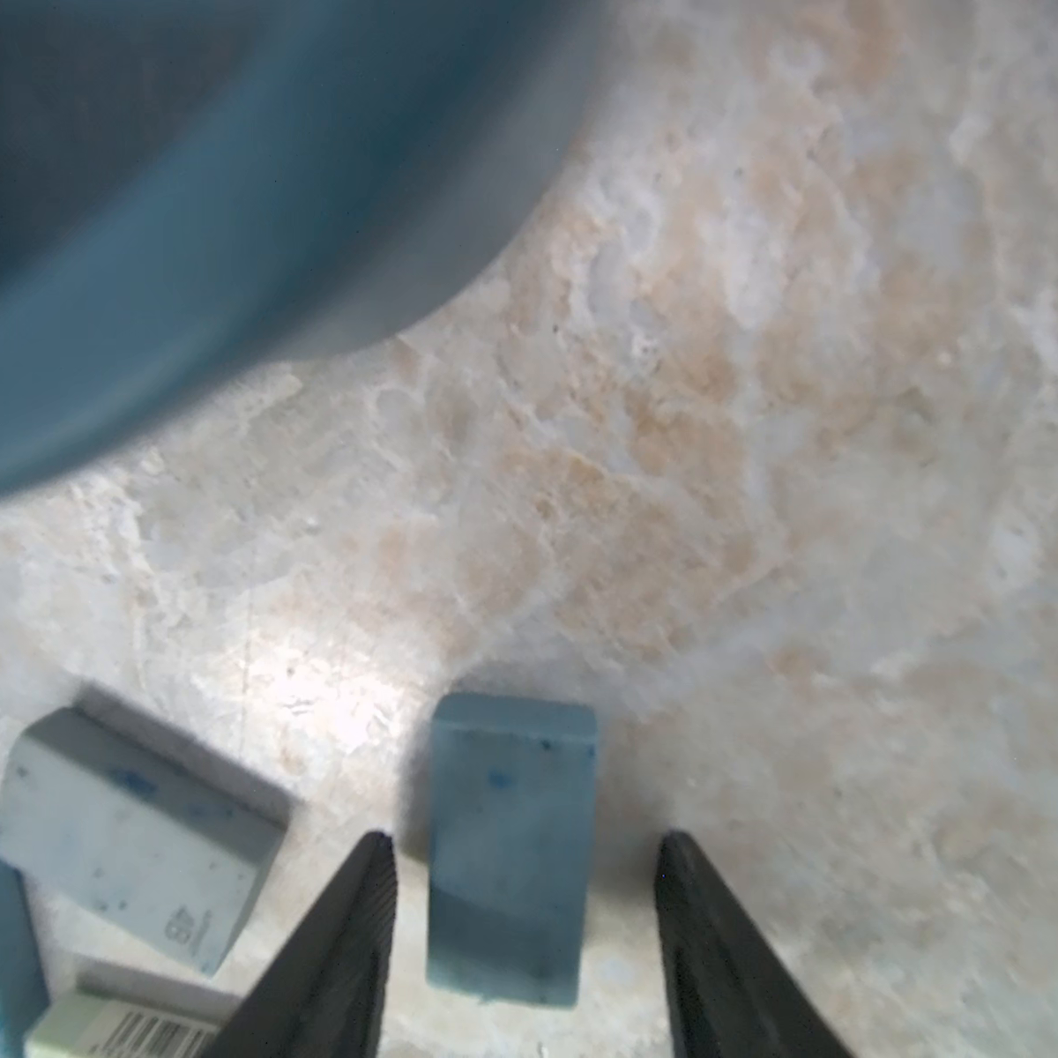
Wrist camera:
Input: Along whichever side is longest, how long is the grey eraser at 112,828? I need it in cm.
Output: 4
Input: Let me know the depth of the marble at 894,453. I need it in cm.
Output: 8
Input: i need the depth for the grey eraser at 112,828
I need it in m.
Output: 0.10
